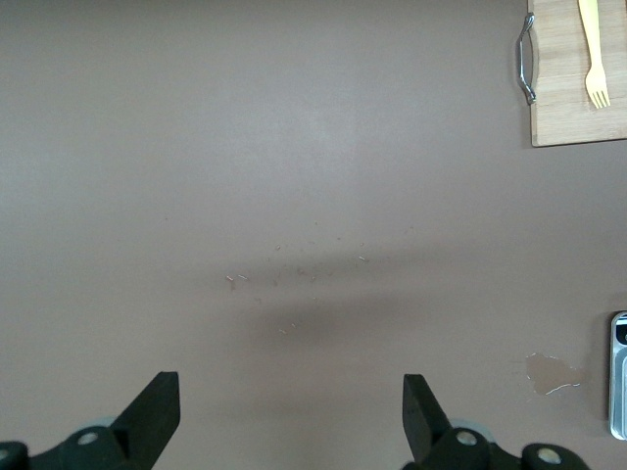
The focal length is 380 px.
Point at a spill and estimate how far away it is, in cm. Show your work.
Position in the image: (550, 374)
Endpoints: (527, 374), (584, 374)
Size in the image = 584 - 527 = 57 px
True size ≈ 8.8 cm
Distance = focal length × true size / size in the image = 380 × 8.8 / 57 = 58.7 cm
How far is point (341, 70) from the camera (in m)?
0.54
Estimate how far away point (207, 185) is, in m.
0.56
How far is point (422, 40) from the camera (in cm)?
52.7
